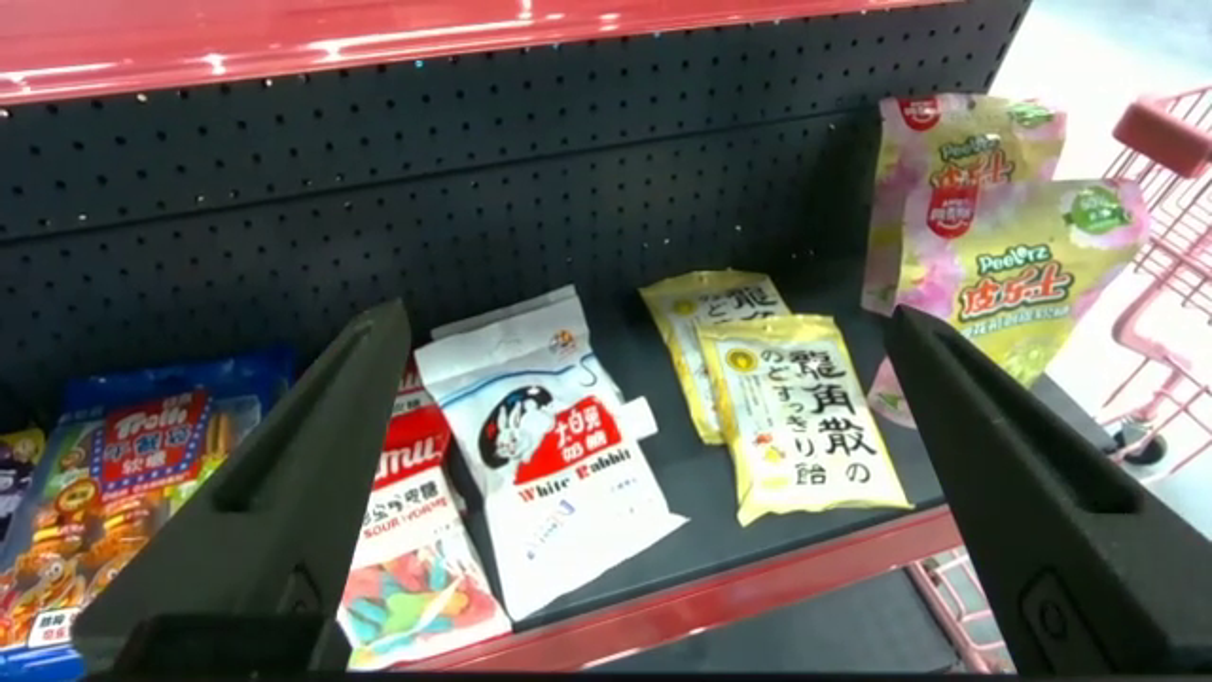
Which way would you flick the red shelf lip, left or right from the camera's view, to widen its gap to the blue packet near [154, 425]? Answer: right
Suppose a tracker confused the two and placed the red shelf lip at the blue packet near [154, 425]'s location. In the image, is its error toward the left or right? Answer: left
